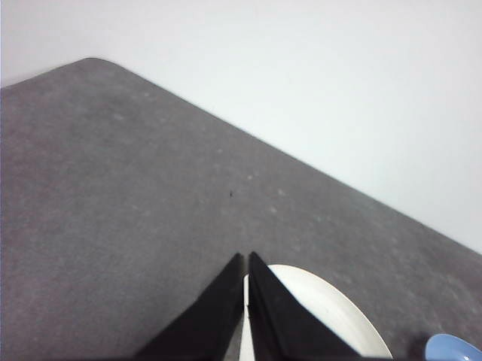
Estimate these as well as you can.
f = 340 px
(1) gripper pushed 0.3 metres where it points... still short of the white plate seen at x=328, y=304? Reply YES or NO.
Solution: NO.
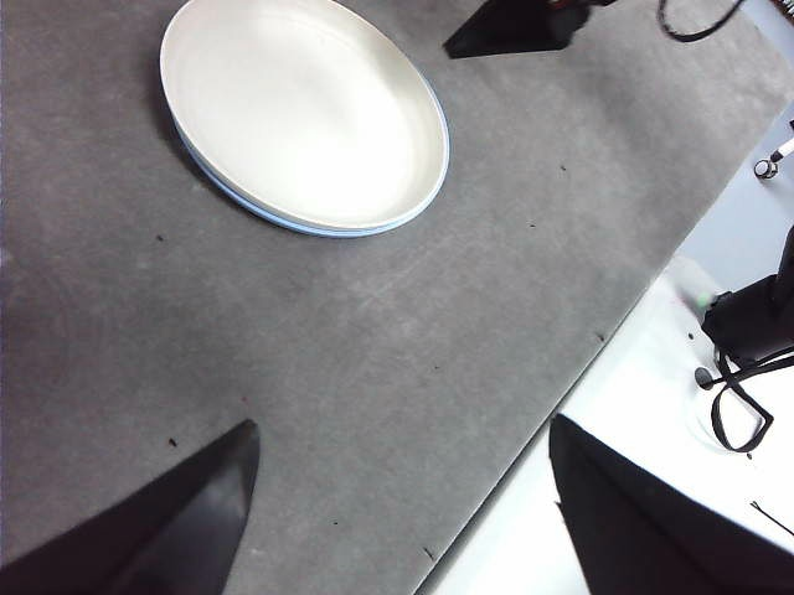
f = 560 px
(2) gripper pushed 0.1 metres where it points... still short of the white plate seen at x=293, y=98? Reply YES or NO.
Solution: YES.
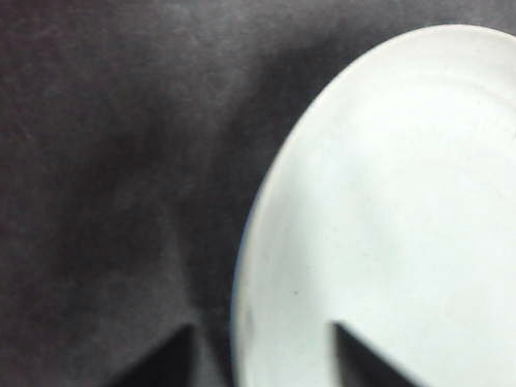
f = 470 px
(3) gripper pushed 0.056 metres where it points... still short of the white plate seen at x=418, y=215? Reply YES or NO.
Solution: YES.
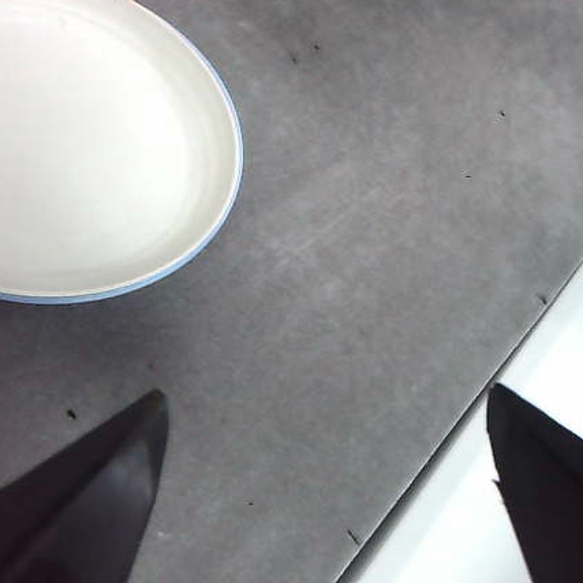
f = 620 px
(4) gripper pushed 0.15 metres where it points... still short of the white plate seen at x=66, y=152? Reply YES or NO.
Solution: YES.
